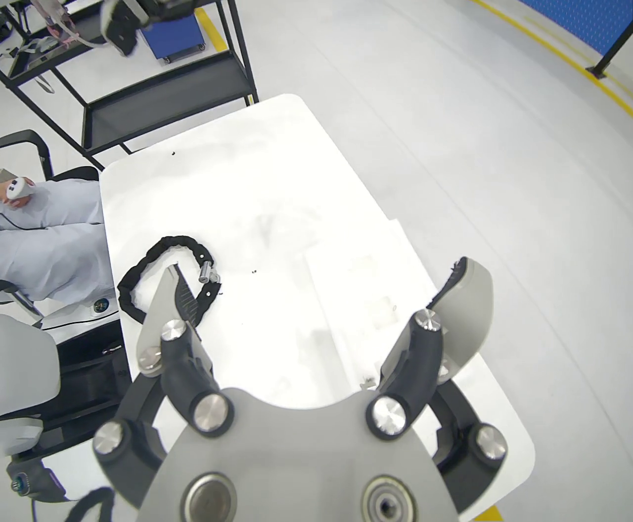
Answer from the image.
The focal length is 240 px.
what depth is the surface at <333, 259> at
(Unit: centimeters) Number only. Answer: 45.1
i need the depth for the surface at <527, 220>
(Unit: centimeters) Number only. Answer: 115.1
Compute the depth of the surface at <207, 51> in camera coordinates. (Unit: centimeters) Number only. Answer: 179.8
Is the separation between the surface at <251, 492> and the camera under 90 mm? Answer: Yes
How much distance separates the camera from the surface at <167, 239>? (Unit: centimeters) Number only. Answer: 49.8
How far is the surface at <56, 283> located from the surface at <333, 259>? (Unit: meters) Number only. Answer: 0.779
